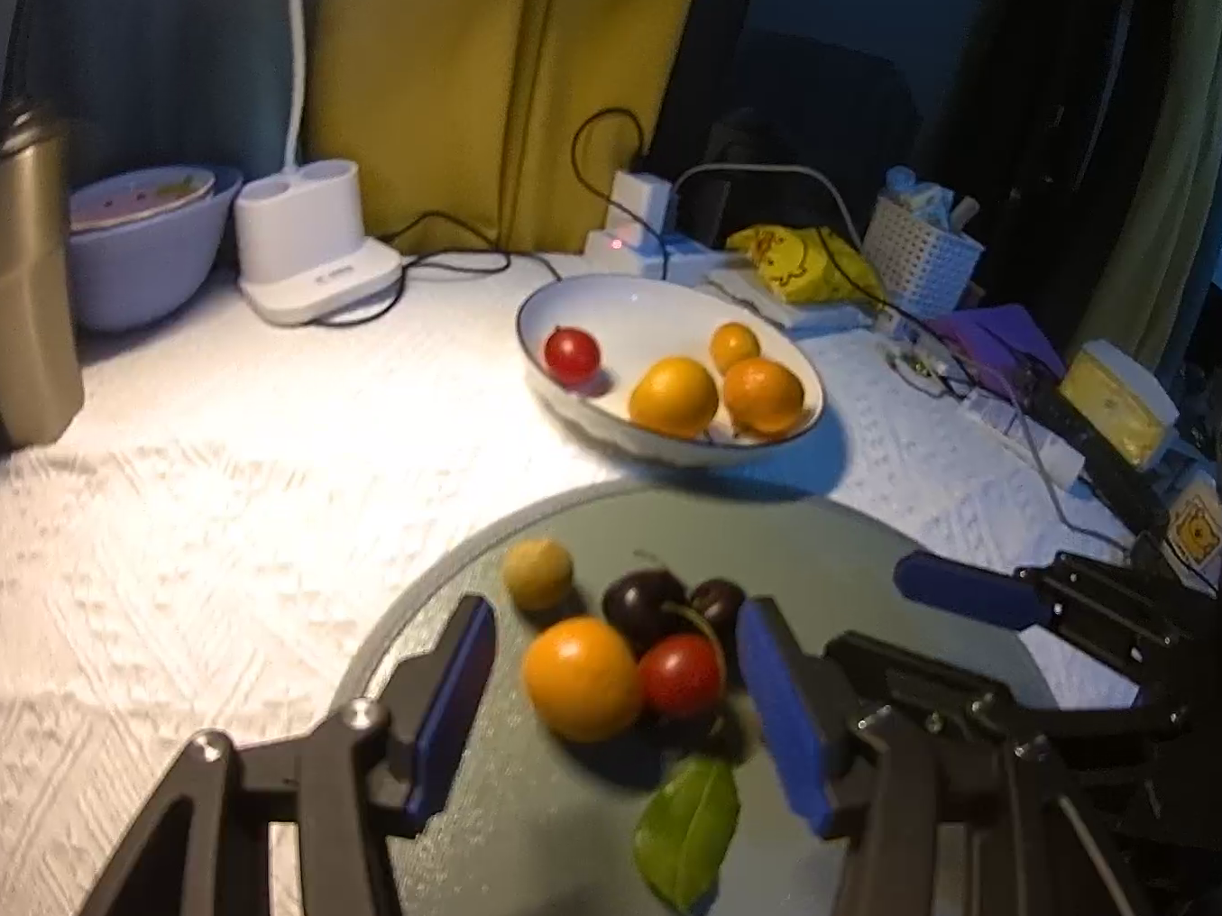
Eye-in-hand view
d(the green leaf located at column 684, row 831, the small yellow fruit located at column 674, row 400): 7 inches
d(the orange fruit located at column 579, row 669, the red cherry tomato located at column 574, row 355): 7 inches
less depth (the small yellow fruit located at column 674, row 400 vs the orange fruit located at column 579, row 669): The orange fruit
